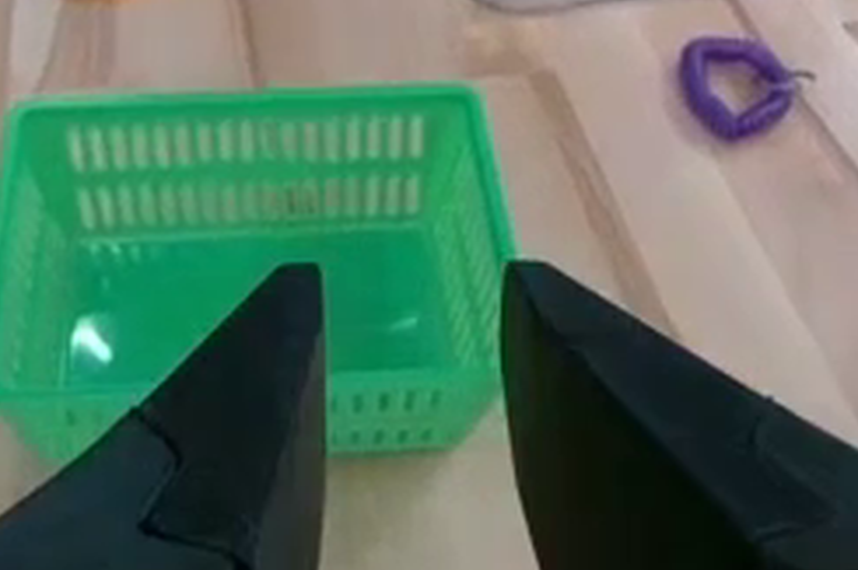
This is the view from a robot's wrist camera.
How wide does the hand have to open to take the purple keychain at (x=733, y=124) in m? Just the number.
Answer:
0.047
